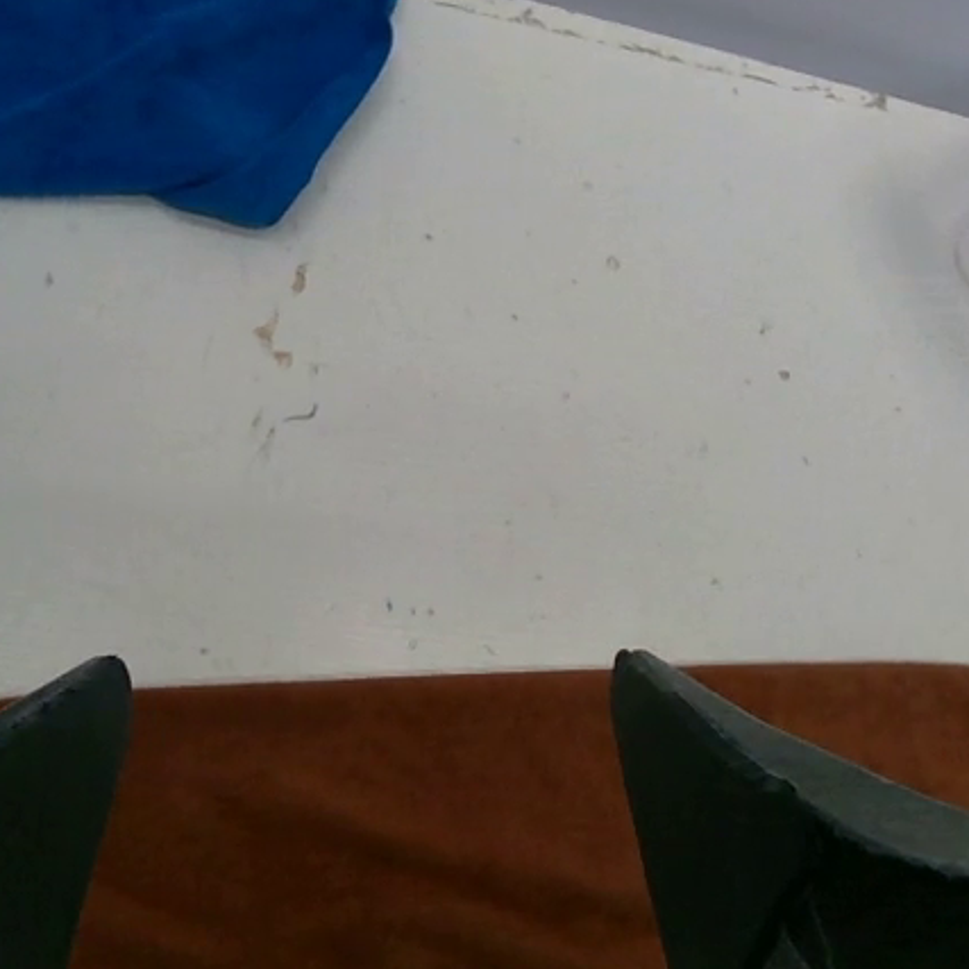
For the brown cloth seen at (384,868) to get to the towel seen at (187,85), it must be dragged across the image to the left.
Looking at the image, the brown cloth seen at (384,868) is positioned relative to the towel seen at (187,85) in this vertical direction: down.
